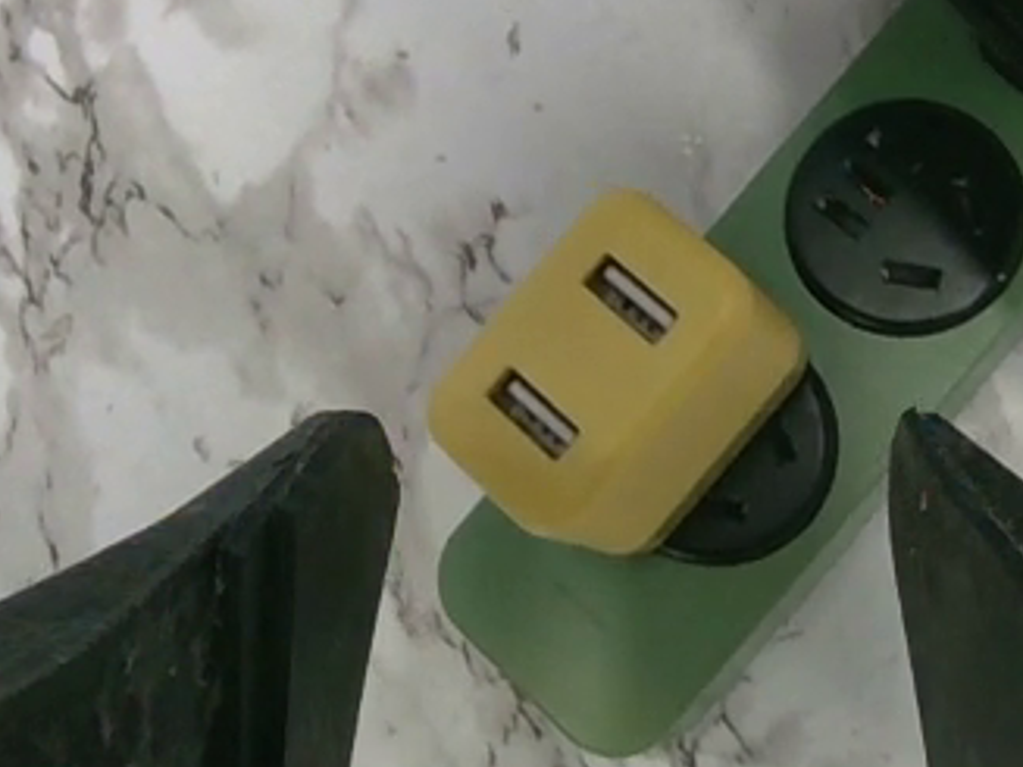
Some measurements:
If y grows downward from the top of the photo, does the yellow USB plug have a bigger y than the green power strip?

yes

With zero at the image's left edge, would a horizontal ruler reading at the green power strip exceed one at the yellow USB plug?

yes

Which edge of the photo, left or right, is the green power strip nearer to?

right

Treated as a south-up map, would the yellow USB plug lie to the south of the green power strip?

no

